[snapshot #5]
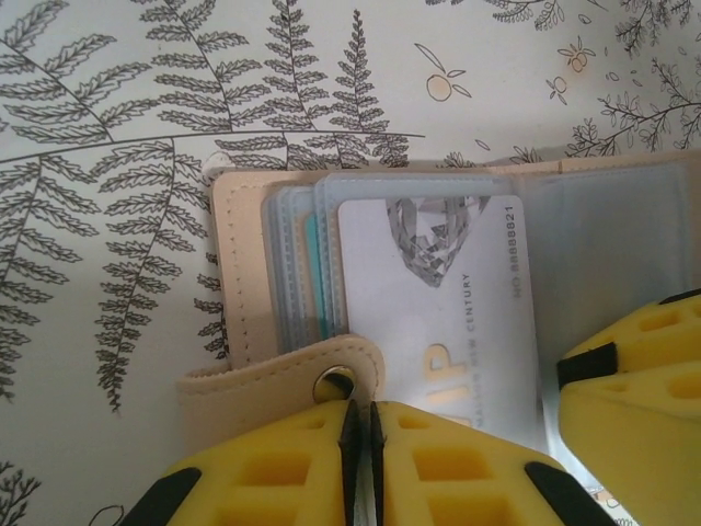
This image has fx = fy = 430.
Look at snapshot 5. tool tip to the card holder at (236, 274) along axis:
1.4 cm.
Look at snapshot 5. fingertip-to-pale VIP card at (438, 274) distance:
3.8 cm.
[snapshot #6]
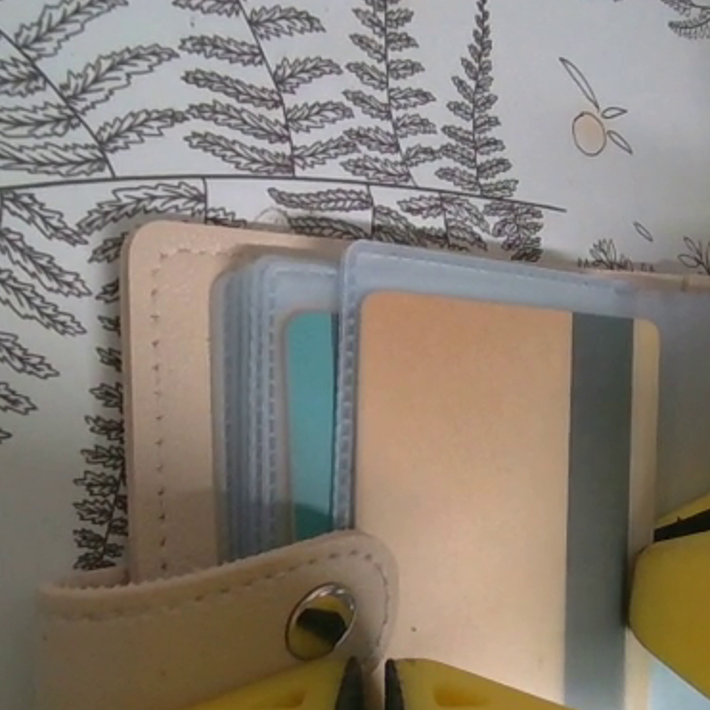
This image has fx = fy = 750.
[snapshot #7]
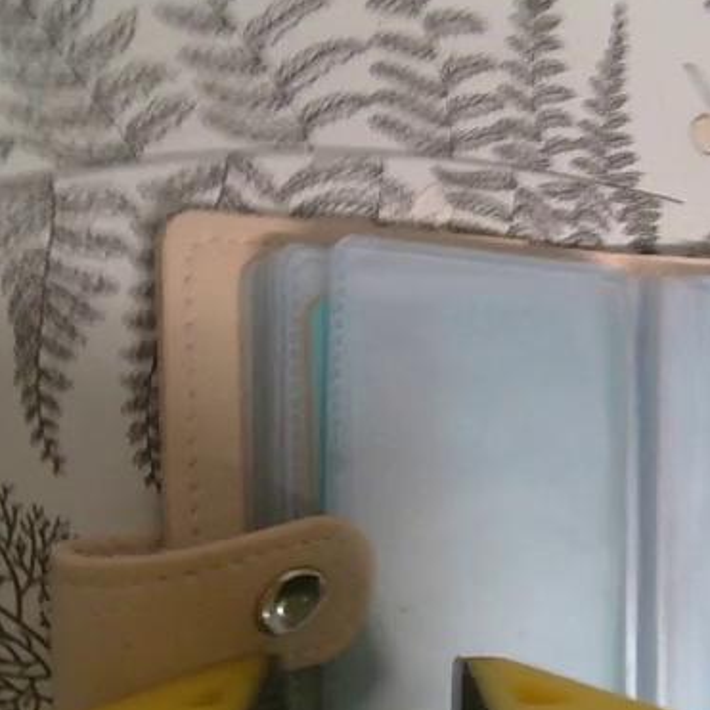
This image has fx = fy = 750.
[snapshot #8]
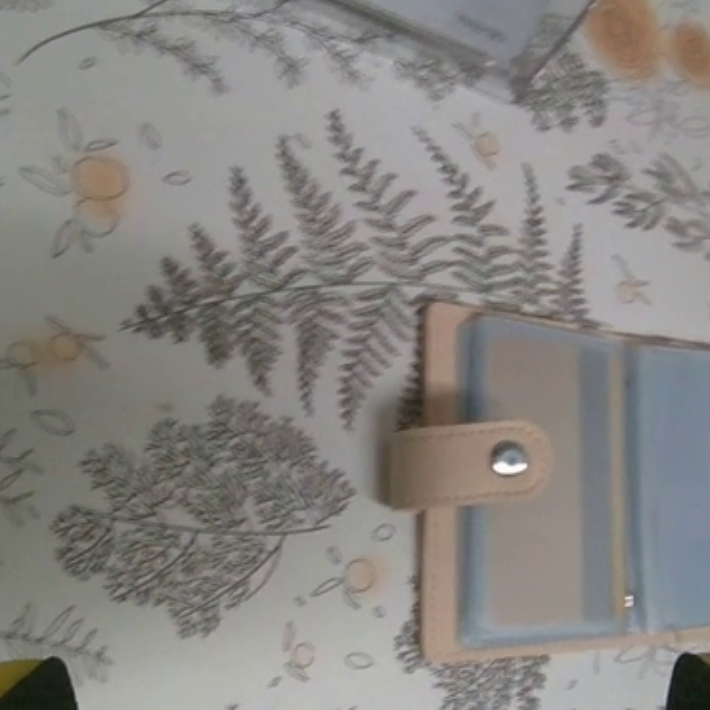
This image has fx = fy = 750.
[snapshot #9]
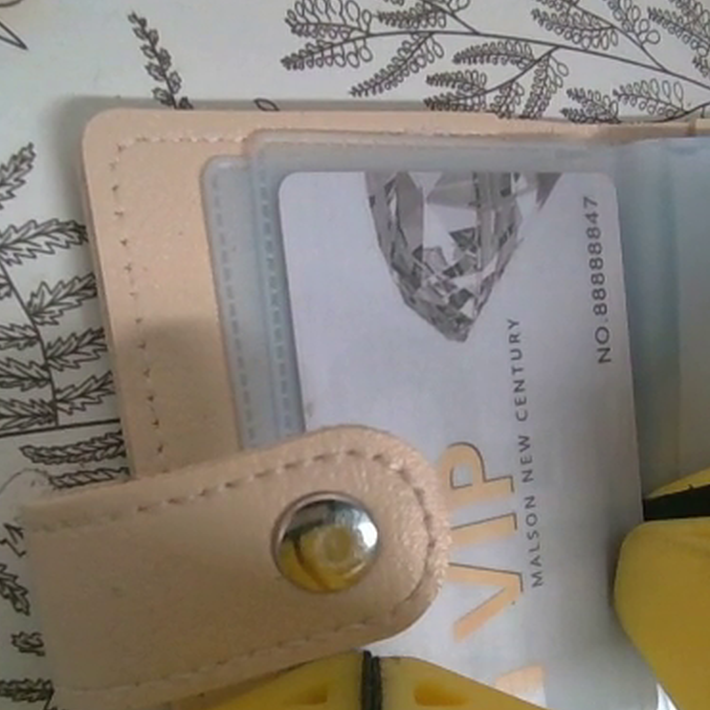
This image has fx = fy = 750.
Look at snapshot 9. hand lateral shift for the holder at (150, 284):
Left: 2.6 cm.
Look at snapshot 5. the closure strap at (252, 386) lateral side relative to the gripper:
Left.
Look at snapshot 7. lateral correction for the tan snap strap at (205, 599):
Left.
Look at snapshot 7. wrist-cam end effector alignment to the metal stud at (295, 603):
Left: 0.9 cm / up: 1.2 cm.
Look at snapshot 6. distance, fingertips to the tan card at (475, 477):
3.2 cm.
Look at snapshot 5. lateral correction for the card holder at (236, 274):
Left: 2.8 cm.
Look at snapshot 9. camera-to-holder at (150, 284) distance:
8.8 cm.
